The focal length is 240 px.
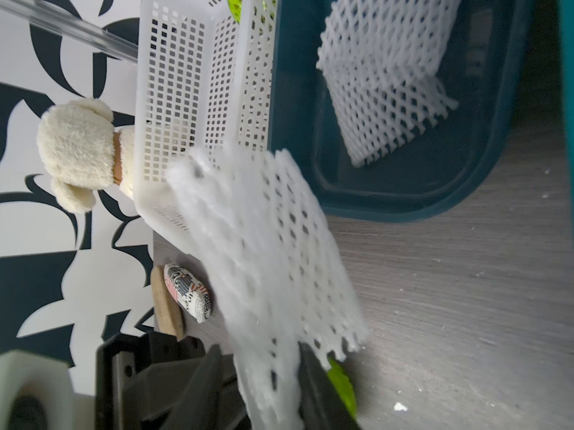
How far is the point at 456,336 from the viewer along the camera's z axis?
19.8 centimetres

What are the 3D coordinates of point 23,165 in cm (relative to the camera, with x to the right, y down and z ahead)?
(-55.1, -9.8, 45.2)

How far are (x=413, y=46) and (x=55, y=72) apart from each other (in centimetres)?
69.1

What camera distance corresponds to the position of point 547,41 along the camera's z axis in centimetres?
16.5

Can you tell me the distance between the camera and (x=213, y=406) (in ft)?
0.23

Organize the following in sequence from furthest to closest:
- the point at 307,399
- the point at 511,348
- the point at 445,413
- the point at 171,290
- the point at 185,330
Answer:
1. the point at 185,330
2. the point at 171,290
3. the point at 445,413
4. the point at 511,348
5. the point at 307,399

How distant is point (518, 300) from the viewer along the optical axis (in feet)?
0.58

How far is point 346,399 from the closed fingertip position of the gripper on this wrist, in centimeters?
16.8

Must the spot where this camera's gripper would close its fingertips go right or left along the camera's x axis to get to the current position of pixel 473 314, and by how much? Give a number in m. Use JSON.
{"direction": "right", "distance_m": 0.145}

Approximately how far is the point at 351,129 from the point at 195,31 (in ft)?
1.06

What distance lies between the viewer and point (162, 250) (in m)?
0.56

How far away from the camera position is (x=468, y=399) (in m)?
0.19

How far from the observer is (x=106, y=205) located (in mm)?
564

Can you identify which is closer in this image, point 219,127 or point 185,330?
point 219,127

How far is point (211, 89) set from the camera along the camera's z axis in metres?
0.39

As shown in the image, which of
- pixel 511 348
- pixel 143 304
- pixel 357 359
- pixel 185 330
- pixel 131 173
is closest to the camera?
pixel 511 348

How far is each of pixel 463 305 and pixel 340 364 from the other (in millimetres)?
134

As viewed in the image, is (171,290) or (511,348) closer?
(511,348)

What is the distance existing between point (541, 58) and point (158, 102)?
41.8cm

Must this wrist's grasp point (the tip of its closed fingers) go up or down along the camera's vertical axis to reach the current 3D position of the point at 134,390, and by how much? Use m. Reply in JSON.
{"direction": "down", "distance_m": 0.029}

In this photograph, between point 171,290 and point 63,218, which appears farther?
point 63,218

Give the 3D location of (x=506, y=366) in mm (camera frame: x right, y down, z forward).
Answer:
(149, 97, 180)

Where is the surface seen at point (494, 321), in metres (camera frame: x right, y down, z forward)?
(0.144, 0.070, 0.184)

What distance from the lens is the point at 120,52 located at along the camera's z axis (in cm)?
55.3

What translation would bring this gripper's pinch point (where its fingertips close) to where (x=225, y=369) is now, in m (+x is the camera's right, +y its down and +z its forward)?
(-0.022, 0.019, 0.019)

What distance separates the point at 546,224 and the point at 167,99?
440 mm

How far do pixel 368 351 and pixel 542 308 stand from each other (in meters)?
0.13
